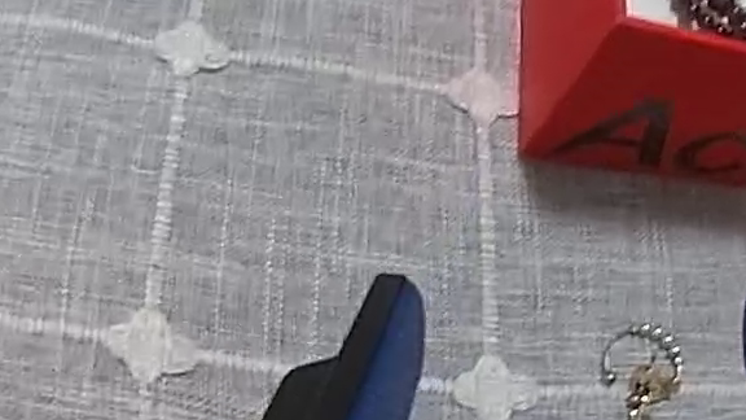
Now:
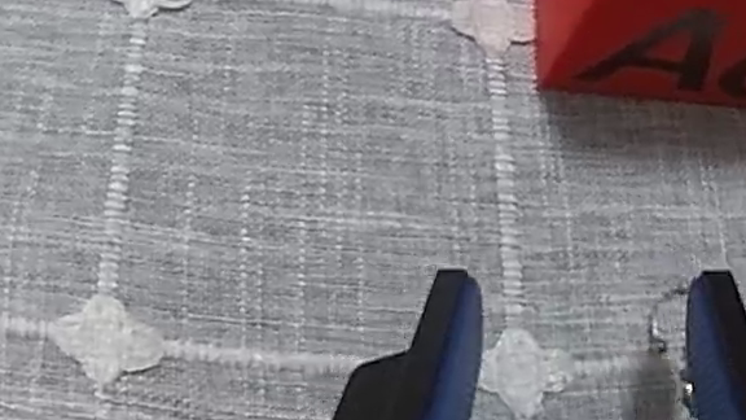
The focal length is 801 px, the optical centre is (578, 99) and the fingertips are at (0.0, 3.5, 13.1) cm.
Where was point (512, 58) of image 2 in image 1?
[498, 130]
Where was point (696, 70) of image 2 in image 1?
[653, 148]
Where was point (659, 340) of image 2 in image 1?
[611, 373]
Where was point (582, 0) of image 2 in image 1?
[559, 87]
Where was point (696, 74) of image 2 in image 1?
[653, 151]
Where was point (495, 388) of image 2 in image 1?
[472, 404]
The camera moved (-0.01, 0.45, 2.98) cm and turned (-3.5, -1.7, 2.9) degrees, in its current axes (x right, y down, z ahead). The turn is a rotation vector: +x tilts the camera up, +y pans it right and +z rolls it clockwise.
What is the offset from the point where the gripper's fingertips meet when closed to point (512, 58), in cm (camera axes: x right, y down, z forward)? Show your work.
In image 1: (498, 130)
Lens distortion: small
With the camera's turn undone = (498, 130) rotated by (3.5, 1.7, -2.9) degrees = (522, 84)
Disparity in y = 84 - 58 = 26 px
Pixels from centre = 84 - 99 = -15 px
Depth = (focal length × move down - pixels from centre × move ahead) / disparity = (801 × 0.45 - (-15) × 2.98) / 26 = (360.45 - (-44.7)) / 26 = 405.15 / 26 = 15.6 cm
Right of the camera = (x - centre x) × depth / focal length = (512 - 578) × 15.6 / 801 = -1.3 cm
Down from the camera = (y - centre y) × depth / focal length = (58 - 99) × 15.6 / 801 = -0.8 cm
Offset = (right, down, depth) - fingertips = (-1.3, -0.8, 15.6) - (0.0, 3.5, 13.1) = (-1.3, -4.3, 2.5) cm
Between the fingers? no
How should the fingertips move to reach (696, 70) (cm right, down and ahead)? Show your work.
In image 1: (653, 148)
Lens distortion: small
With the camera's turn undone = (653, 148) rotated by (3.5, 1.7, -2.9) degrees = (678, 95)
Disparity in y = 95 - 70 = 25 px
Pixels from centre = 95 - 99 = -4 px
Depth = (focal length × move down - pixels from centre × move ahead) / disparity = (801 × 0.45 - (-4) × 2.98) / 25 = (360.45 - (-11.92)) / 25 = 372.37 / 25 = 14.9 cm
Right of the camera = (x - centre x) × depth / focal length = (696 - 578) × 14.9 / 801 = 2.2 cm
Down from the camera = (y - centre y) × depth / focal length = (70 - 99) × 14.9 / 801 = -0.5 cm
Offset = (right, down, depth) - fingertips = (2.2, -0.5, 14.9) - (0.0, 3.5, 13.1) = (2.2, -4.0, 1.8) cm
Between the fingers? no
